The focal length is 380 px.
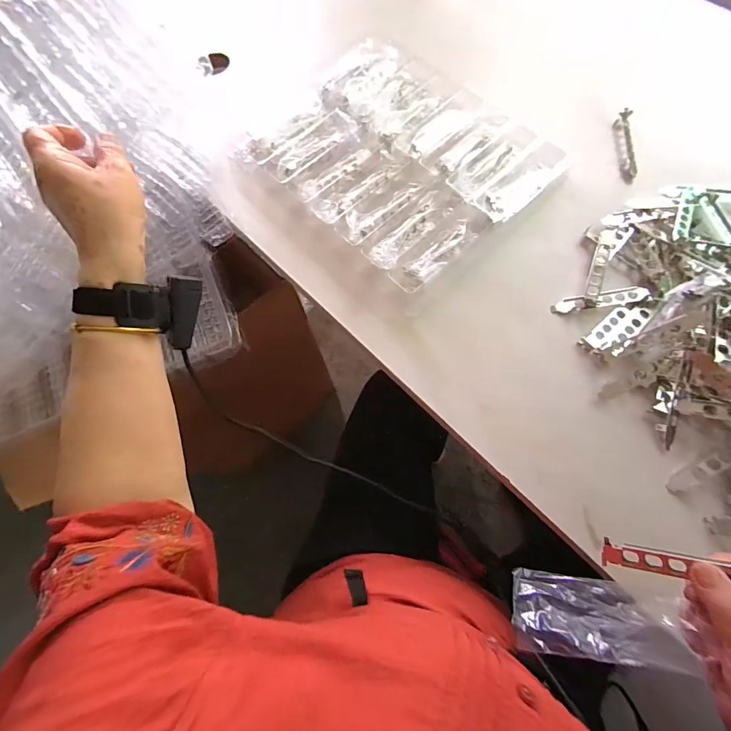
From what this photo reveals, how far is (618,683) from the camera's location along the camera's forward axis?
472mm

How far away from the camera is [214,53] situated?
65.7 centimetres

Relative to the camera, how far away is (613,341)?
460 mm

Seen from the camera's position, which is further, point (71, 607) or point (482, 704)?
point (482, 704)

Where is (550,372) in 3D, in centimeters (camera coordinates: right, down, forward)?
(23.2, 0.9, 47.2)

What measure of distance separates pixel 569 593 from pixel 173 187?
65.3cm

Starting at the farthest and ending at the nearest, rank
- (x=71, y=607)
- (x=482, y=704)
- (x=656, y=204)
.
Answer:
(x=656, y=204), (x=482, y=704), (x=71, y=607)

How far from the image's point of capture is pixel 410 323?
1.620ft

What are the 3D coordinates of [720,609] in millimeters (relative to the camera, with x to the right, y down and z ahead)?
(259, 178, 275)

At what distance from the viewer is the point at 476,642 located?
0.308 m

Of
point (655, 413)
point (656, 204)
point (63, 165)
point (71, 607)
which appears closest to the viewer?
point (71, 607)

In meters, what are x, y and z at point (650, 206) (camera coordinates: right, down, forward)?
(0.398, -0.223, 0.526)

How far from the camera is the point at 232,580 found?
54.6cm

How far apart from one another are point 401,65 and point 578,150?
0.312 m

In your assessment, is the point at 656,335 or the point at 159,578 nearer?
the point at 159,578

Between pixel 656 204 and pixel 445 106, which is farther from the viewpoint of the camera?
pixel 445 106

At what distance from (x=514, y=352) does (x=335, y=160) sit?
38.4 centimetres

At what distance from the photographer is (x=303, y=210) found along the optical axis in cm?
56.1

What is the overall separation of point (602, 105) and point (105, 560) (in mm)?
837

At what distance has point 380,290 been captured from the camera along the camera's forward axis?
1.674 ft

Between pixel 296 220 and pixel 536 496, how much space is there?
19.17 inches

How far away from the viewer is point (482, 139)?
56.1 cm

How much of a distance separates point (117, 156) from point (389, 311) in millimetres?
320
